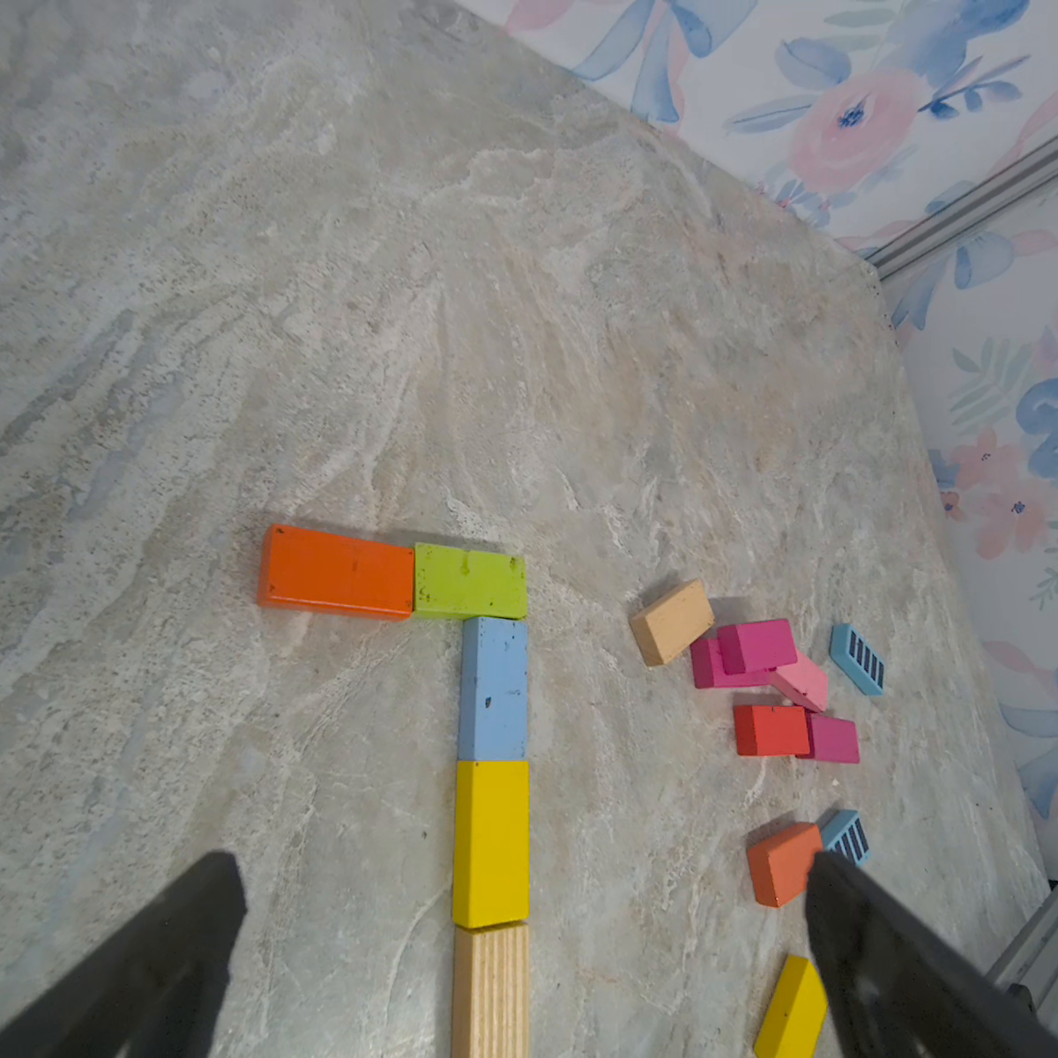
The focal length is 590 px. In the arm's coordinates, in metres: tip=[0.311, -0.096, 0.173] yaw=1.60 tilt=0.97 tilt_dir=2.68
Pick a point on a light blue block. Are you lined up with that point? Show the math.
Light blue block: at (495, 641)
Where the gripper would land if lowered straight down: (278, 813)
Offset right in the image ≈ 0.084 m
Offset up in the image ≈ 0.068 m
Image right, in the arm's axes = (cos(yaw), sin(yaw)) = (cos(1.60), sin(1.60)) = (-0.029, 1.000)
Image up, in the arm's axes = (-sin(yaw), cos(yaw)) = (-1.000, -0.029)
Move = offset right × image right + offset up × image up = 0.084 × (-0.029, 1.000) + 0.068 × (-1.000, -0.029) = (-0.070, 0.082) m
Target = tip + move = (0.311, -0.096) + (-0.070, 0.082) = (0.241, -0.014) m
Length of the move = √((-0.070)² + 0.082²) = 0.108 m
Lined up (within 0.02 m)? 0.108 ≥ 0.02, so no
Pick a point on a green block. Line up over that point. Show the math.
Green block: at (465, 582)
Where the gripper would land if lowered straight down: (278, 813)
Offset right in the image ≈ 0.067 m
Offset up in the image ≈ 0.091 m
Image right, in the arm's axes = (cos(yaw), sin(yaw)) = (cos(1.60), sin(1.60)) = (-0.029, 1.000)
Image up, in the arm's axes = (-sin(yaw), cos(yaw)) = (-1.000, -0.029)
Move = offset right × image right + offset up × image up = 0.067 × (-0.029, 1.000) + 0.091 × (-1.000, -0.029) = (-0.093, 0.064) m
Target = tip + move = (0.311, -0.096) + (-0.093, 0.064) = (0.218, -0.032) m
Length of the move = √((-0.093)² + 0.064²) = 0.113 m
Lined up already (within 0.02 m)? 0.113 ≥ 0.02, so no
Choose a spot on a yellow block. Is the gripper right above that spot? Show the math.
Yellow block: at (488, 901)
Where the gripper would land if lowered straight down: (278, 813)
Offset right in the image ≈ 0.085 m
Offset up in the image ≈ -0.033 m
Image right, in the arm's axes = (cos(yaw), sin(yaw)) = (cos(1.60), sin(1.60)) = (-0.029, 1.000)
Image up, in the arm's axes = (-sin(yaw), cos(yaw)) = (-1.000, -0.029)
Move = offset right × image right + offset up × image up = 0.085 × (-0.029, 1.000) + (-0.033) × (-1.000, -0.029) = (0.031, 0.086) m
Target = tip + move = (0.311, -0.096) + (0.031, 0.086) = (0.342, -0.010) m
Length of the move = √(0.031² + 0.086²) = 0.091 m
Lined up (within 0.02 m)? 0.091 ≥ 0.02, so no
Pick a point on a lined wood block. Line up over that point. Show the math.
Lined wood block: at (495, 953)
Where the gripper would land if lowered straight down: (278, 813)
Offset right in the image ≈ 0.089 m
Offset up in the image ≈ -0.052 m
Image right, in the arm's axes = (cos(yaw), sin(yaw)) = (cos(1.60), sin(1.60)) = (-0.029, 1.000)
Image up, in the arm's axes = (-sin(yaw), cos(yaw)) = (-1.000, -0.029)
Move = offset right × image right + offset up × image up = 0.089 × (-0.029, 1.000) + (-0.052) × (-1.000, -0.029) = (0.049, 0.091) m
Target = tip + move = (0.311, -0.096) + (0.049, 0.091) = (0.360, -0.005) m
Length of the move = √(0.049² + 0.091²) = 0.103 m
Lined up already (within 0.02 m)? 0.103 ≥ 0.02, so no
